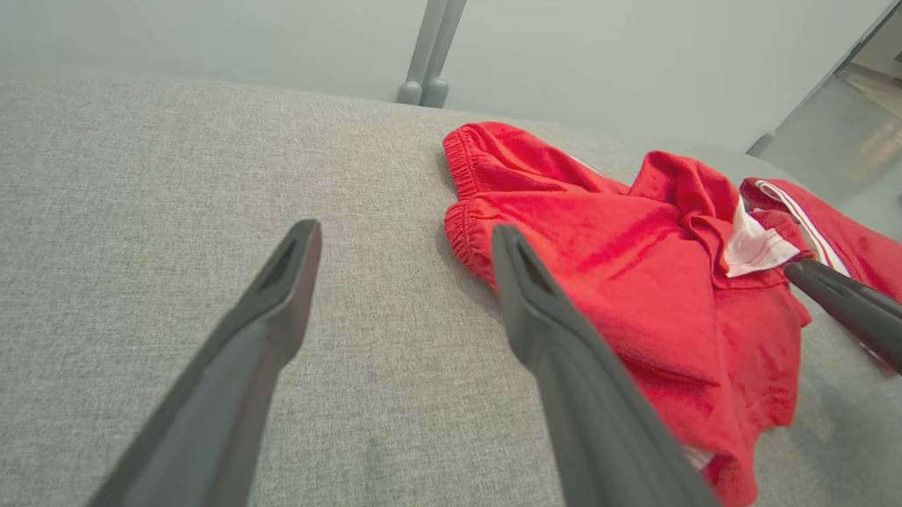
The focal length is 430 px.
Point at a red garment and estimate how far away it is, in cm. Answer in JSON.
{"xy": [698, 325], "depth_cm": 19.5}
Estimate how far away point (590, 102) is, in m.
0.82
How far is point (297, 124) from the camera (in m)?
0.32
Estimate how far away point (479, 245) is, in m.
0.22
